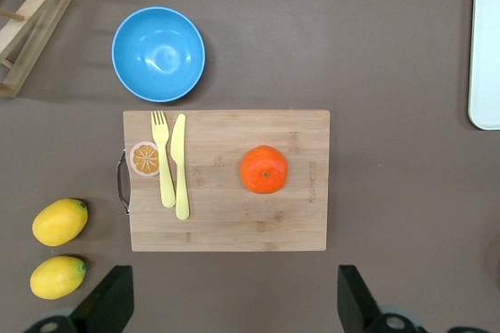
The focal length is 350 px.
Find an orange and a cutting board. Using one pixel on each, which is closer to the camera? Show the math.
Orange: at (264, 168), depth ≈ 50.2 cm
Cutting board: at (232, 218), depth ≈ 57.5 cm
Depths: 50.2 < 57.5
Closer: orange
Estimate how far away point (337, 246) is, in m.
0.595
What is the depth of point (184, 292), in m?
0.604
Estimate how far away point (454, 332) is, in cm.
9.9
